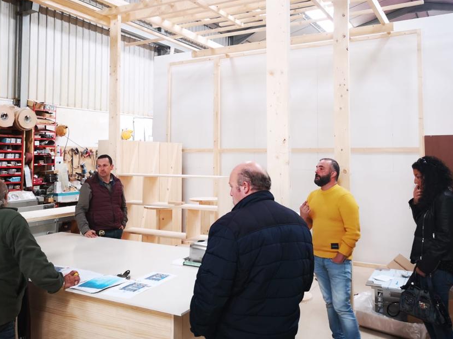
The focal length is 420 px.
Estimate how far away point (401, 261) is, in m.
5.703
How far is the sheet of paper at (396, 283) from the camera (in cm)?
459.0
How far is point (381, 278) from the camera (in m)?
4.750
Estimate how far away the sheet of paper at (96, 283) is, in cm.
292.2
